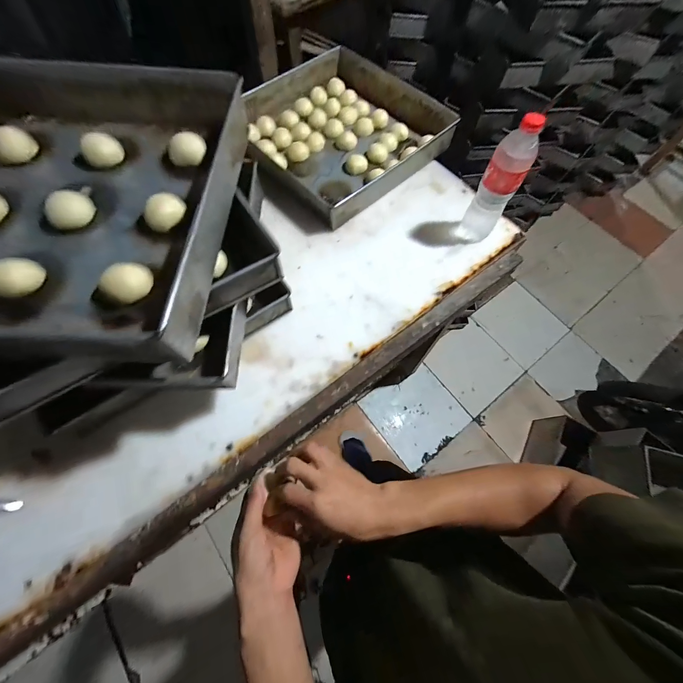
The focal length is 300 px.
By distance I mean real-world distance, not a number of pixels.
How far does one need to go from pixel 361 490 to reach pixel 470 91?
1455mm

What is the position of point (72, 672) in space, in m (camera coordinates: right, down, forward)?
(-0.900, 1.110, 0.998)

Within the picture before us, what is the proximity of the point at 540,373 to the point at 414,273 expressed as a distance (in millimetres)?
1218

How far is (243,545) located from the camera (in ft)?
1.012

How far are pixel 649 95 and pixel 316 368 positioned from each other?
195.4 cm

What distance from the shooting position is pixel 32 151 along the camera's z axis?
0.421m

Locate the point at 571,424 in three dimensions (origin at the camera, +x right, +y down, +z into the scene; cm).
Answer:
(95.1, 34.4, 123.5)

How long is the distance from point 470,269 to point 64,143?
2.314ft

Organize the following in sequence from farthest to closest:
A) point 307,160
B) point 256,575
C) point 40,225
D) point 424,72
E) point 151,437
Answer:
point 424,72 > point 307,160 > point 151,437 > point 40,225 > point 256,575

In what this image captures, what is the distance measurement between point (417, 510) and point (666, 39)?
6.146 ft

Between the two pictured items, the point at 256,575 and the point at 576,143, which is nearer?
the point at 256,575

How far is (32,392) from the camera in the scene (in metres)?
0.336

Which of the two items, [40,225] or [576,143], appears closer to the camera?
[40,225]

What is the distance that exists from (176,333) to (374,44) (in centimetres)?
195.2

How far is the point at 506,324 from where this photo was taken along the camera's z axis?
5.496ft

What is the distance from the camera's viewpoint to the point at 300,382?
0.506 m

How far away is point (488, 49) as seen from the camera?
39.83 inches

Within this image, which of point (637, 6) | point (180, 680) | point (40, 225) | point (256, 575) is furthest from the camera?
point (180, 680)

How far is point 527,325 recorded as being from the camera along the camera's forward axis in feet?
5.364

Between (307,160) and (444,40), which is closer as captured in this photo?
(307,160)

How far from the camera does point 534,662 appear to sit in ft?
0.574

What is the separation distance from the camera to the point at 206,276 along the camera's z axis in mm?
332

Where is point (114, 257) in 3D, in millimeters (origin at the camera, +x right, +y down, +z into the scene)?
(-279, -103, 368)
